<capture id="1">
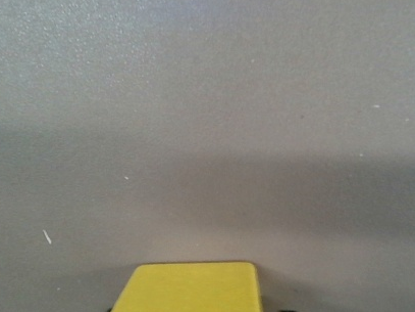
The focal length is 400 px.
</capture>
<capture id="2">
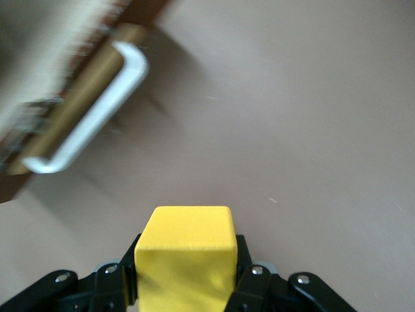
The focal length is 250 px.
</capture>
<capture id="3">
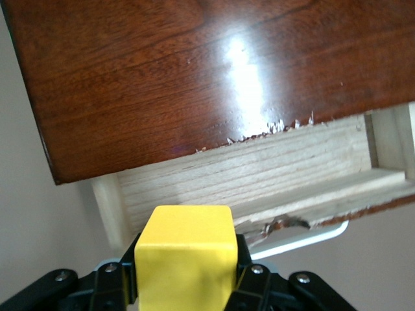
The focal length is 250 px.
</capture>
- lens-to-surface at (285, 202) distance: 26.4 cm
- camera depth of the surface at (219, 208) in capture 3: 16.2 cm
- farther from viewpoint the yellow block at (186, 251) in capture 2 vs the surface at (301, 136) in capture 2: The surface at (301, 136) in capture 2
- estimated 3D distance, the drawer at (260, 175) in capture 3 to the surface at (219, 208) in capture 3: 13.8 cm
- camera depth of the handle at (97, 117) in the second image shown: 26.4 cm
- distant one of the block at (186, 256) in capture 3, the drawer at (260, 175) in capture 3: The drawer
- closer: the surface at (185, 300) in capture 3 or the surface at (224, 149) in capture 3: The surface at (185, 300) in capture 3
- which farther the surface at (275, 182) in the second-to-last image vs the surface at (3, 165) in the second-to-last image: The surface at (275, 182) in the second-to-last image
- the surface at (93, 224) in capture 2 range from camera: 42.6 cm
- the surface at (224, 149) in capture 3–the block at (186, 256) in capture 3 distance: 17.6 cm
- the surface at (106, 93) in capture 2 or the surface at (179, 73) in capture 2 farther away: The surface at (179, 73) in capture 2
